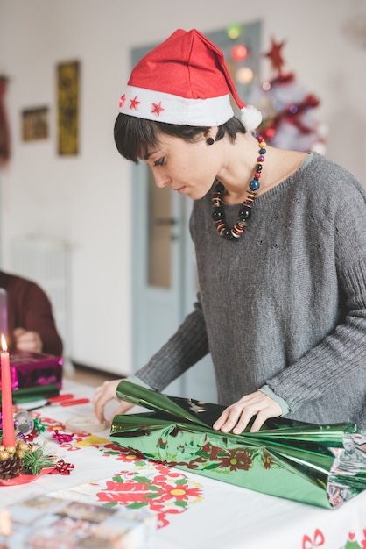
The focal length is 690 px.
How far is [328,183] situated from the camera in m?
1.31

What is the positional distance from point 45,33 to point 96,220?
1.48m

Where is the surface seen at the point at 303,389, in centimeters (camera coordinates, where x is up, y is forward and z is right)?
(-21, 124, 22)

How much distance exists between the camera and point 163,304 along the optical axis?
14.3 feet

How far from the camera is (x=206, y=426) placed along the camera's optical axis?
119cm

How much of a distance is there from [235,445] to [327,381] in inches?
9.2

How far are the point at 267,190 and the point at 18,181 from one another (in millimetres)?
4391

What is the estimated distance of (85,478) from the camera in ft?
3.82

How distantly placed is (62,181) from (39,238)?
0.54 meters

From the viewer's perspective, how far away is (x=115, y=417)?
51.8 inches

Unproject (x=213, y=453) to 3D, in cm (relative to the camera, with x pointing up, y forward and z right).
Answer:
(-30, 116, 5)

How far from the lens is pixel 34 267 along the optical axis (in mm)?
5191

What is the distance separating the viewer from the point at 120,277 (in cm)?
462

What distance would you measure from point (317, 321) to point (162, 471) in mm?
419

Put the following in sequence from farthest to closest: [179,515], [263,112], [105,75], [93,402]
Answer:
1. [105,75]
2. [263,112]
3. [93,402]
4. [179,515]

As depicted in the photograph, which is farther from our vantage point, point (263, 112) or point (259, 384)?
point (263, 112)

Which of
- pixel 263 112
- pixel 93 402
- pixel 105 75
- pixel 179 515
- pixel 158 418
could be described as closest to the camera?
pixel 179 515

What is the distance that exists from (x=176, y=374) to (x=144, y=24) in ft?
10.6

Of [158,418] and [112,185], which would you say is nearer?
[158,418]

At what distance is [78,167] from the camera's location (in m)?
4.87

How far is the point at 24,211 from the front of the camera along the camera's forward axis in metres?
5.49

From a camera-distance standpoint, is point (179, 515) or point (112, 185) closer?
point (179, 515)

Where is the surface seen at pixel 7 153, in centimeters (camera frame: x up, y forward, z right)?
(98, 561, -142)
